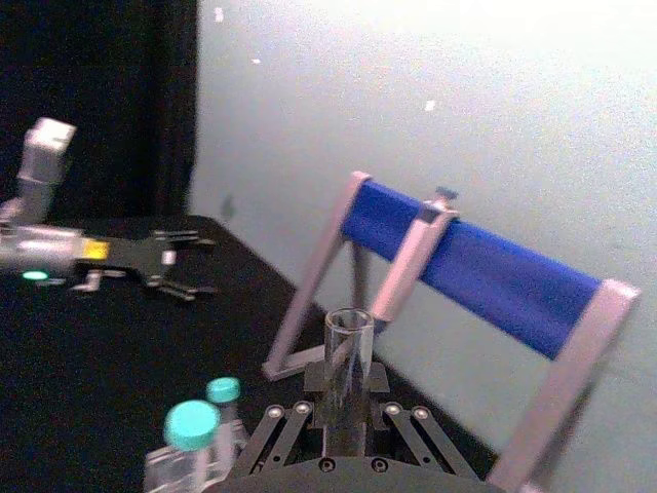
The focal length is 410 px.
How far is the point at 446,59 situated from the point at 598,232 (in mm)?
265

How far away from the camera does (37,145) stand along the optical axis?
12.91 inches

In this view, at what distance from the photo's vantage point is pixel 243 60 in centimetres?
83.6

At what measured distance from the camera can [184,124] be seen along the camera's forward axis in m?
1.03

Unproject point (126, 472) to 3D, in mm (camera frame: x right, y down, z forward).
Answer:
(-182, 207, 366)

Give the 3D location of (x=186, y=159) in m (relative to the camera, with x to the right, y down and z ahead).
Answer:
(-0.370, -0.231, 1.069)

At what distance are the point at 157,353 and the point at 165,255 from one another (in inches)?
5.49

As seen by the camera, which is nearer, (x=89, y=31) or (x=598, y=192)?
(x=598, y=192)

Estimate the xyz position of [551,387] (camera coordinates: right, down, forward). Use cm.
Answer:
(16.6, 10.4, 29.4)

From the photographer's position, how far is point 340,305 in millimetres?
680

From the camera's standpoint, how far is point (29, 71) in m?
0.81

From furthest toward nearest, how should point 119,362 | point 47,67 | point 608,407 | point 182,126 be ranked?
point 182,126 → point 47,67 → point 119,362 → point 608,407

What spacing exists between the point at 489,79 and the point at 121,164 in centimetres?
88.6

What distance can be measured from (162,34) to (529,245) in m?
0.93

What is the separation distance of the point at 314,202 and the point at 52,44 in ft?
2.12

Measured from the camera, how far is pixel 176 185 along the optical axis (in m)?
1.08

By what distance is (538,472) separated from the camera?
40.9 centimetres

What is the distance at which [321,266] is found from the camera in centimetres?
48.6

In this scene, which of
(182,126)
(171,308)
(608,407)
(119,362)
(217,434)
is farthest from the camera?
(182,126)

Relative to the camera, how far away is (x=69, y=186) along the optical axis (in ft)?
3.10

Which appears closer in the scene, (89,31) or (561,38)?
(561,38)

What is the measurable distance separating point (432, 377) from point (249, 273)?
39.3 cm

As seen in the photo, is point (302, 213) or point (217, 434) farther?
point (302, 213)
